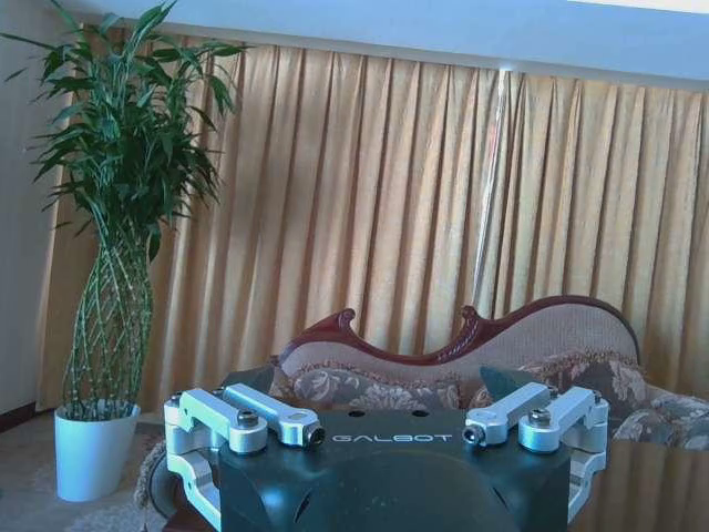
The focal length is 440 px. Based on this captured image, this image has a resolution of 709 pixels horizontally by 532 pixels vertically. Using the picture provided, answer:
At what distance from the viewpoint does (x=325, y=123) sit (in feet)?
8.434

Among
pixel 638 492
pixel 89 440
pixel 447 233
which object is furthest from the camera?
pixel 447 233

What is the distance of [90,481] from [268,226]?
1.501 metres

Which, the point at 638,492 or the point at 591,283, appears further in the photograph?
the point at 591,283

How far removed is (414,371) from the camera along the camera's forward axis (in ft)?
6.337

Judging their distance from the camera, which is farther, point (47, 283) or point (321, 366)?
point (47, 283)

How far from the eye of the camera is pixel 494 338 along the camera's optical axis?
6.615 ft

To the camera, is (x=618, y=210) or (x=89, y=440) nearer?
(x=89, y=440)

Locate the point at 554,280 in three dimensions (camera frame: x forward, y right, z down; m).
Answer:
(2.578, 1.172, 0.052)

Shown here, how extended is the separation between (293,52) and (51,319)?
2.126 meters

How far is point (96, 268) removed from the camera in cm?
182.1

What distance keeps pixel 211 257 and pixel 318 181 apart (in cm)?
77.4

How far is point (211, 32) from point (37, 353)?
2.109 metres

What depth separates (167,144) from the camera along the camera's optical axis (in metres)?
1.710

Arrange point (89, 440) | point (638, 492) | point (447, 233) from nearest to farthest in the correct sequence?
point (638, 492), point (89, 440), point (447, 233)

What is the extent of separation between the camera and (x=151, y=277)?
253.9 centimetres

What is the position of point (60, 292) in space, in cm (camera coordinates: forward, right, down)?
(256.1, -175.3, 11.7)

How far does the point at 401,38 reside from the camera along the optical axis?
2204 mm

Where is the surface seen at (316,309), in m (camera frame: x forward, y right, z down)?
(2.581, -0.238, 0.222)

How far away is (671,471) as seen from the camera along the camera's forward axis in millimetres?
699

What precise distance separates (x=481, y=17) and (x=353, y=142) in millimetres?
936

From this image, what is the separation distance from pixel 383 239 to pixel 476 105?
957 millimetres

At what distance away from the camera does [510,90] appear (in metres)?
2.571
